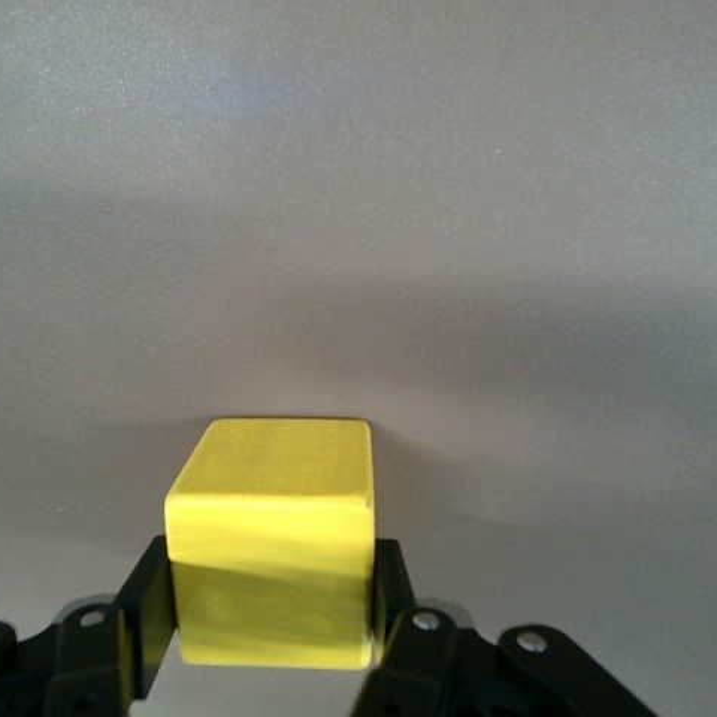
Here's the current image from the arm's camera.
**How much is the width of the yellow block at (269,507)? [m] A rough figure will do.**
0.05 metres

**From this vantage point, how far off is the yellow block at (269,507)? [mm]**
133 millimetres

